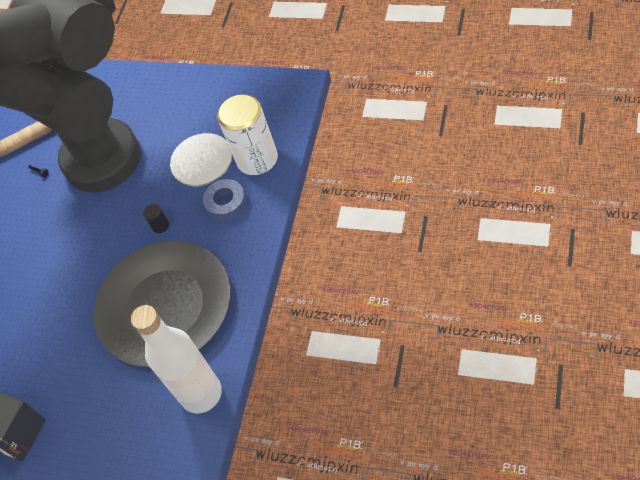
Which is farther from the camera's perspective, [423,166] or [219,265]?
[423,166]

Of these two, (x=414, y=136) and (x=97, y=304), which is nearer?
(x=97, y=304)

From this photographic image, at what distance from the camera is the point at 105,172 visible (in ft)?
4.678

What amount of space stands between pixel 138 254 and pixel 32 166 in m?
0.281

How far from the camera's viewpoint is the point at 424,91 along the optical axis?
254.5 cm

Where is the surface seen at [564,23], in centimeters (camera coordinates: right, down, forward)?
(69.3, -61.3, 258.5)

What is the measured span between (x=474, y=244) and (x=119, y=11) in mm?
1436

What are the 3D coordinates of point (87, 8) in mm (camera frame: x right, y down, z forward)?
(-315, -313, 1235)

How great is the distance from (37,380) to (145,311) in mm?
337

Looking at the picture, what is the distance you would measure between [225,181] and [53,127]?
26.3cm

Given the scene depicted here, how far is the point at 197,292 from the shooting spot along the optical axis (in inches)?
51.92

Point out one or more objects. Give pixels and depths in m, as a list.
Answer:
- coaster (201, 159): 1.446 m
- cylinder (156, 218): 1.359 m

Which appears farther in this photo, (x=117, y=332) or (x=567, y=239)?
(x=567, y=239)

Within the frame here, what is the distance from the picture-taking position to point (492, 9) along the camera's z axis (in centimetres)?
266.0

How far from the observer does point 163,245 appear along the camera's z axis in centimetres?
135.7

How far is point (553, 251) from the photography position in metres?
2.217

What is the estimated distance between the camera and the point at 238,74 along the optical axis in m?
1.533

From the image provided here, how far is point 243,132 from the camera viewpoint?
132.1 centimetres
